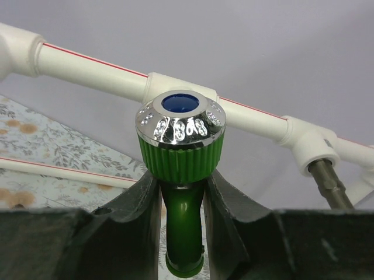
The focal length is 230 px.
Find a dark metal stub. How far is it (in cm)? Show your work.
Location: (327, 184)
Edges: (320, 192), (340, 181)
Span in the image = √((340 − 320)² + (192 − 181)²) = 23 px
Actual span ≈ 2.0 cm
Depth = focal length × actual span / span in the image = 230 × 2.0 / 23 = 20.0 cm
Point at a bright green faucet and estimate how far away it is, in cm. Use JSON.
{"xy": [181, 151], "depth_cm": 9.3}
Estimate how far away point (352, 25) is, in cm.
36.4
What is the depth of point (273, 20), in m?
0.388
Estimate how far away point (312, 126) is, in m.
0.229
